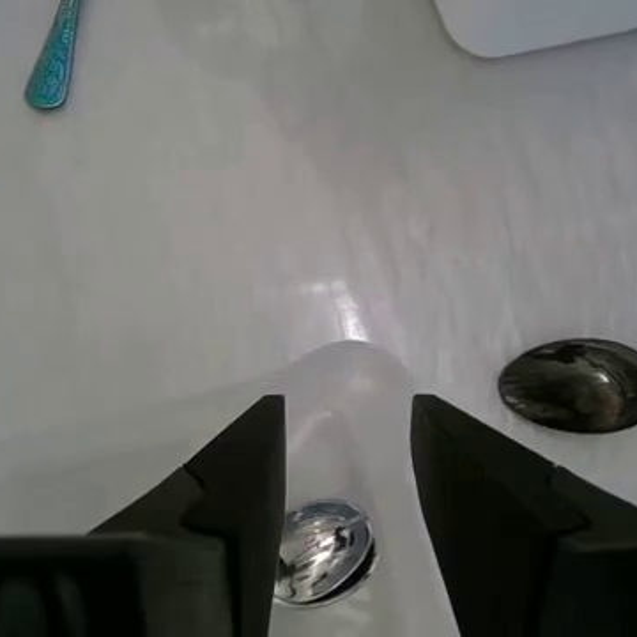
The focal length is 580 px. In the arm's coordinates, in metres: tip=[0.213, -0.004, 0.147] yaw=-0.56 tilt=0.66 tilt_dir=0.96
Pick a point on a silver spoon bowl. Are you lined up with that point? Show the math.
Silver spoon bowl: at (324, 538)
Spot straight below the gripper: (305, 467)
Gap right in the picture ≈ 0.006 m
Gap up in the picture ≈ -0.028 m
Picture right, in the arm's axes = (cos(yaw), sin(yaw)) = (cos(-0.56), sin(-0.56)) = (0.847, -0.531)
Picture up, in the arm's axes = (-sin(yaw), cos(yaw)) = (0.531, 0.847)
Move = gap right × picture right + gap up × picture up = 0.006 × (0.847, -0.531) + (-0.028) × (0.531, 0.847) = (-0.010, -0.027) m
Target = tip + move = (0.213, -0.004) + (-0.010, -0.027) = (0.203, -0.031) m
Distance to move = √((-0.010)² + (-0.027)²) = 0.029 m
Lined up (within 0.02 m)? 0.029 ≥ 0.02, so no
